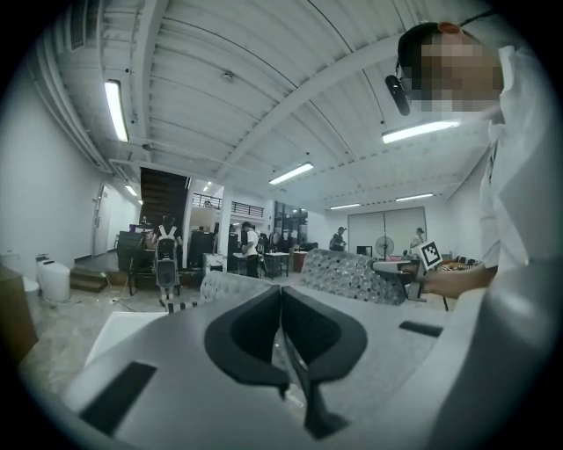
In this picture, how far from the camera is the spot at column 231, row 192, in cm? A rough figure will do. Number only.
343
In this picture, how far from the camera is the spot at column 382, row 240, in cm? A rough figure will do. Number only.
438
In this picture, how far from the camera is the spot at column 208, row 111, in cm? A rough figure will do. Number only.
140
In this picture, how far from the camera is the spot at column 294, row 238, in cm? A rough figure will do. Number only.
558
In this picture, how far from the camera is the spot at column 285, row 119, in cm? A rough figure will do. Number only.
163
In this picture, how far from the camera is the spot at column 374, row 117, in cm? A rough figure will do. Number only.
132
